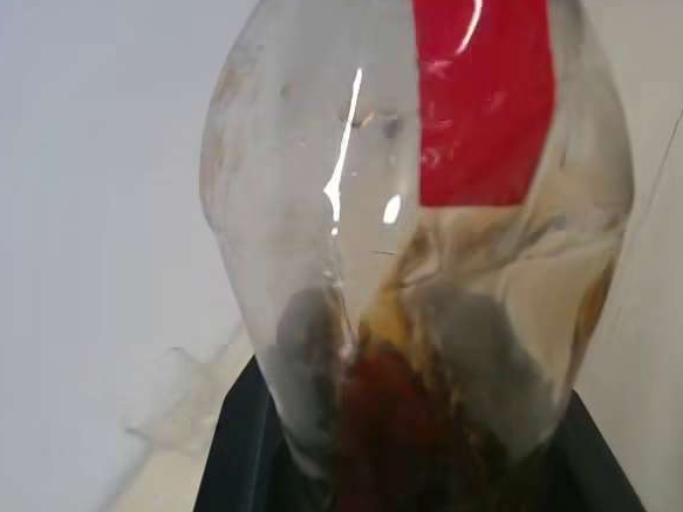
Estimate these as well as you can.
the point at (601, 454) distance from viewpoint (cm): 6.6
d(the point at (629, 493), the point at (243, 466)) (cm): 5.3
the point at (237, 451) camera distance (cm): 6.3
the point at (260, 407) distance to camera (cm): 6.7
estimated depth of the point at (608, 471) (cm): 6.4
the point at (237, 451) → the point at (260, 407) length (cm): 0.7
